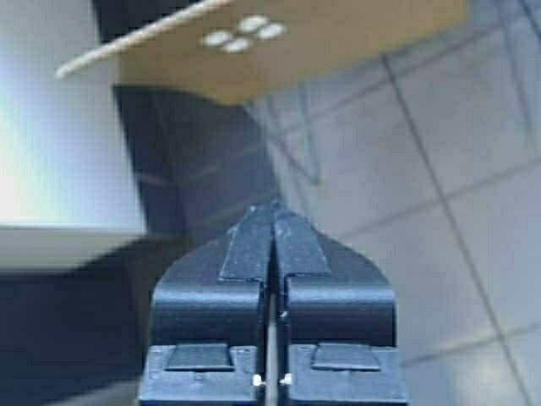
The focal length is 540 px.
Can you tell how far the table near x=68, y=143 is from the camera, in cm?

108.3 cm

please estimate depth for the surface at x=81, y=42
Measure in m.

1.245 m

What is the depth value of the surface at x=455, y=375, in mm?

1070 mm

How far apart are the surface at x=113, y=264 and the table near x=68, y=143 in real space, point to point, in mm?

352 mm

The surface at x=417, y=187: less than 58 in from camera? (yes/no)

yes

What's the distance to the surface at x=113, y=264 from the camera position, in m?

1.308 m

